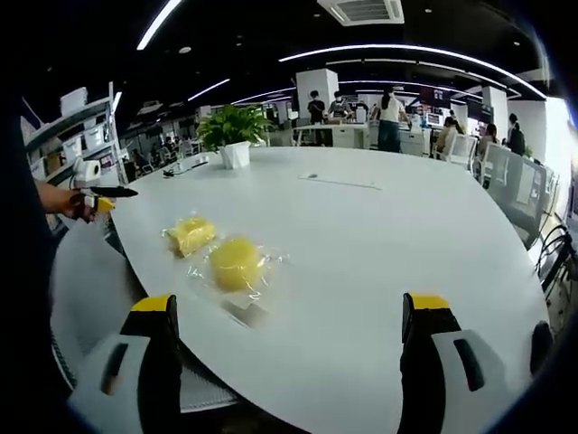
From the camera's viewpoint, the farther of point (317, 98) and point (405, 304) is point (317, 98).
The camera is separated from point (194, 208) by 54 cm.
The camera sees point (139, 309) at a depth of 7 cm.
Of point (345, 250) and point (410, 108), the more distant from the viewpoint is point (410, 108).
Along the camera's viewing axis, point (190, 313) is 21 cm out.
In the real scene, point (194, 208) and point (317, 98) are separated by 516 cm, point to point.
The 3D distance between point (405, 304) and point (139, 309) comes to 15 cm.
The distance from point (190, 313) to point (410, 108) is 660 cm.
